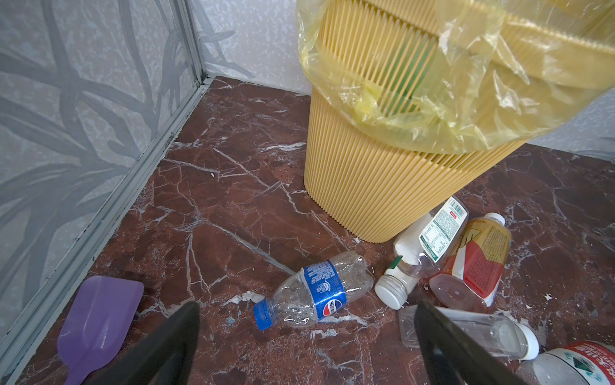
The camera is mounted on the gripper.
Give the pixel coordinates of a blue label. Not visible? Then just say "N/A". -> (316, 292)
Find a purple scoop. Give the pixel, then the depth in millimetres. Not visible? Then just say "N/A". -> (96, 323), 251 mm
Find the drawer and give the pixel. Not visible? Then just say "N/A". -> N/A
